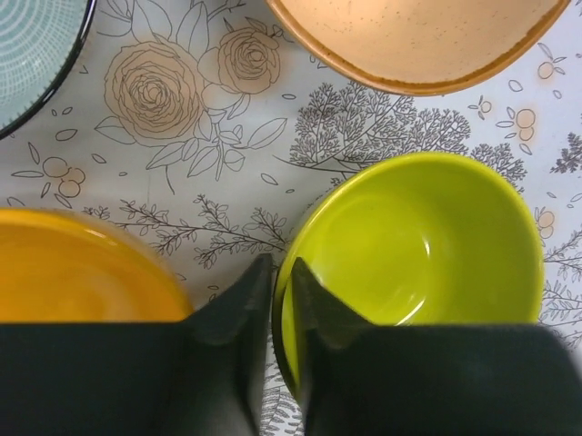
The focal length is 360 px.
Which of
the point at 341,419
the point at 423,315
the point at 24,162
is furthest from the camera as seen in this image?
the point at 423,315

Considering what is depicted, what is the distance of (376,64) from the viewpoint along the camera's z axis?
3.91 inches

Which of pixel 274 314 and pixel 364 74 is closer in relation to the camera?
pixel 364 74

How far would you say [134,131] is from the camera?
14.7 centimetres

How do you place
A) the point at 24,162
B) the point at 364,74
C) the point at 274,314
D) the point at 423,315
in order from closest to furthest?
the point at 364,74
the point at 274,314
the point at 24,162
the point at 423,315

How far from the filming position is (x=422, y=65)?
0.104 metres

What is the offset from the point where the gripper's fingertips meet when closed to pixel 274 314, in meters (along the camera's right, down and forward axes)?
(-0.002, 0.014, -0.027)

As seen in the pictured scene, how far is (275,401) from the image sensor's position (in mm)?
195

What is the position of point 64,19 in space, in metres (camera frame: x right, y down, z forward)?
(-0.071, -0.065, 0.113)

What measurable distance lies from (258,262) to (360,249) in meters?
0.057

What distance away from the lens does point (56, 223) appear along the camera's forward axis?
0.410 feet

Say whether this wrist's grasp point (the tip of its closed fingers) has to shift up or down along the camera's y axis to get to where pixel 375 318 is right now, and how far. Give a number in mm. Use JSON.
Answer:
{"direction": "down", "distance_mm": 31}

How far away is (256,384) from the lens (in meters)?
0.089

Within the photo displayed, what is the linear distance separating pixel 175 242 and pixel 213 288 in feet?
0.095

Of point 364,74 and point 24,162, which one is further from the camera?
point 24,162

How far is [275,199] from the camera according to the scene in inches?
6.52

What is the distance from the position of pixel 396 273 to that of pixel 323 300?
9.2cm

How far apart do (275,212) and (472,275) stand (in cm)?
9.5

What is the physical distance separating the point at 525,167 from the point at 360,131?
9.5 cm

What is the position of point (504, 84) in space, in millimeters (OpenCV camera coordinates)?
(107, -67, 172)

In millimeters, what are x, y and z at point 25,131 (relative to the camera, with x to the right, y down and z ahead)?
(-103, -36, 140)

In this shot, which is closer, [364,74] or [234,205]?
[364,74]

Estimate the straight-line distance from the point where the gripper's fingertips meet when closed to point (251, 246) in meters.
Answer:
0.025

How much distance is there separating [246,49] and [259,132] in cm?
3.4

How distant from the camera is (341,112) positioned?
0.161 metres

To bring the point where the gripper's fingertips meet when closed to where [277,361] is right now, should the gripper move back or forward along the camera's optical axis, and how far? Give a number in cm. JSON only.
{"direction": "back", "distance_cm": 2.0}

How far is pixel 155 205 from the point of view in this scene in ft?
0.513
